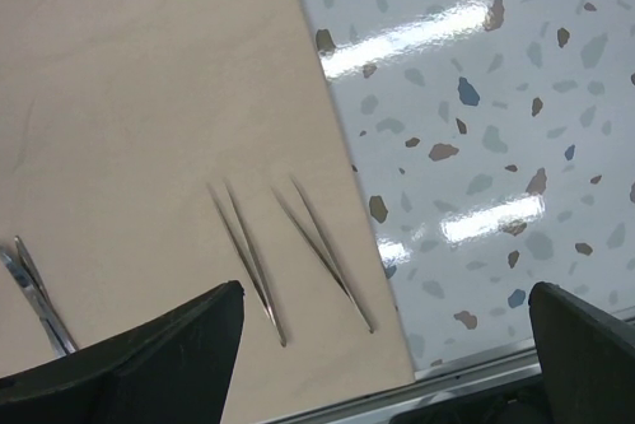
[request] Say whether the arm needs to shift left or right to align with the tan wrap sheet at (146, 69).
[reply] Left.
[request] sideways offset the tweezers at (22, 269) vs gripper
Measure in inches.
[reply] Left: 10.8 in.
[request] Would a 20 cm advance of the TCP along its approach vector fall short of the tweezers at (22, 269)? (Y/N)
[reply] N.
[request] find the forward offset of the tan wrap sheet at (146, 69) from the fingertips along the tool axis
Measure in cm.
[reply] 22.4 cm.
